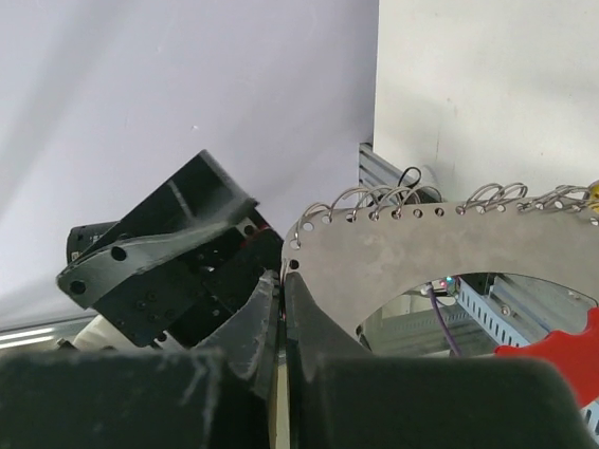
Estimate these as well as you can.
Let me know whether pixel 529,128 is farther from the camera than 20 cm. -> Yes.
If I'm looking through this camera, how far away is pixel 490,114? -> The z-distance from the camera to pixel 490,114 is 43.5 cm.
I want the one farther from the camera, pixel 277,199 or pixel 88,166. -> Between pixel 88,166 and pixel 277,199, the one that lies farther from the camera is pixel 277,199.
I want the one farther from the camera, pixel 419,110 or pixel 160,167. -> Comparing pixel 160,167 and pixel 419,110, the more distant object is pixel 160,167.
Depth of pixel 128,63 from the viewer? -> The distance from the camera to pixel 128,63 is 64.7 cm.
Using depth, how far is pixel 160,167 from pixel 419,110? -> Going straight from pixel 160,167 to pixel 419,110 covers 44.5 cm.
